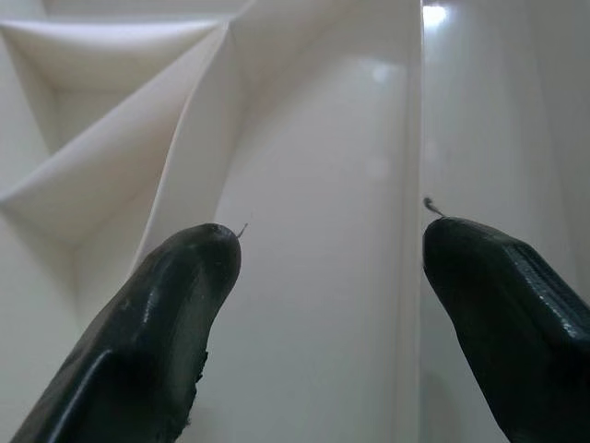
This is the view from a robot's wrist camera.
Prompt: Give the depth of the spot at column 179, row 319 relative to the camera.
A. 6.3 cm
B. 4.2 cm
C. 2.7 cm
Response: A

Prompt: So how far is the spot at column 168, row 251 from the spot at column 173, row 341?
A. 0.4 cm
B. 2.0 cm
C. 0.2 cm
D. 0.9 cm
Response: B

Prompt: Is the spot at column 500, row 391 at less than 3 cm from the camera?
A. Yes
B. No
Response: B

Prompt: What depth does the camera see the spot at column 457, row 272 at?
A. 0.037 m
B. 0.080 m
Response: B

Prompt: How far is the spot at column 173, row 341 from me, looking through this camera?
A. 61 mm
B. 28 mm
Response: A

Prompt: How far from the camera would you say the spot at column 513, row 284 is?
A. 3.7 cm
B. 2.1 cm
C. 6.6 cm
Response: C

